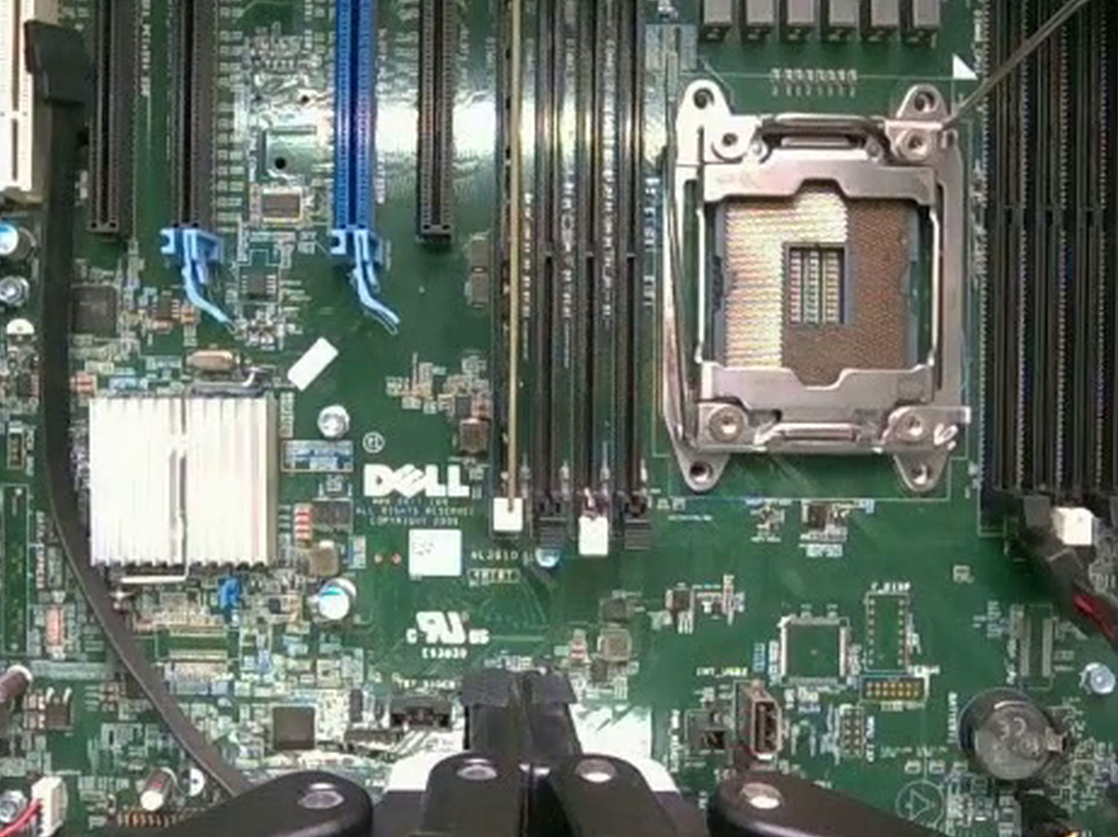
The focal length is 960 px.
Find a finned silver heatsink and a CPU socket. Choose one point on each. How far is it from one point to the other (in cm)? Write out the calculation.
Finned silver heatsink: pixel (185, 468), depth ≈ 23.4 cm
CPU socket: pixel (814, 269), depth ≈ 24.0 cm
Offset across the image ≈ 16.5 cm
Depth offset = 24.0 − 23.4 = 0.6 cm
Distance = √(offset across the image² + depth offset²) = √(16.5² + 0.6²) = 16.5 cm
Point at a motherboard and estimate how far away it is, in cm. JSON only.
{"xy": [560, 306], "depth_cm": 24.0}
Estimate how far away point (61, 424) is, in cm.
24.1
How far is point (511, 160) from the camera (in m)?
0.24
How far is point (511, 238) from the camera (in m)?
0.24
